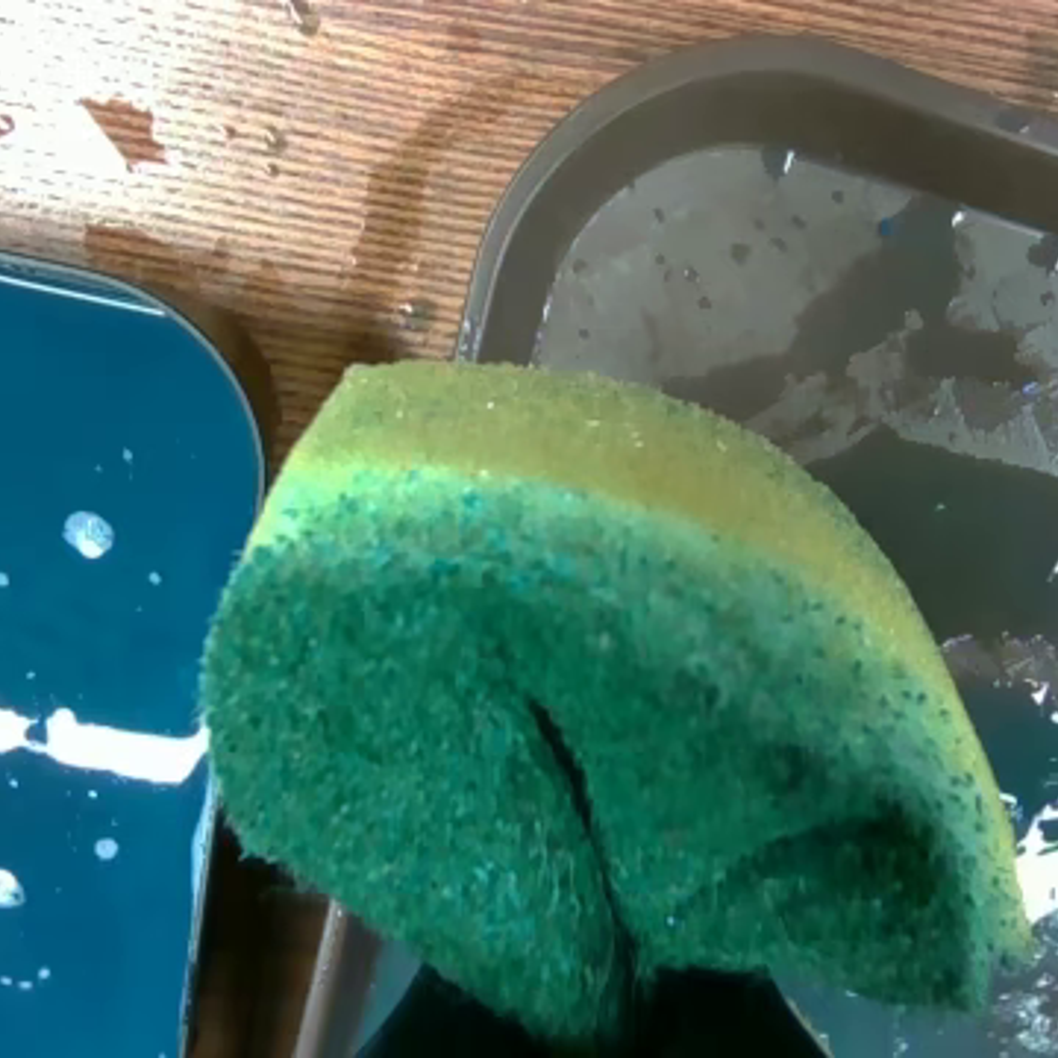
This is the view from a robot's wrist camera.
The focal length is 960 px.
What depth would a depth sensor at the camera report for the green sponge near (595, 739) in centimetres? No need to be exact.
Answer: 7 cm
How far should the jaws open to grab the green sponge near (595, 739) in centimetres? No need to be exact.
Answer: 5 cm
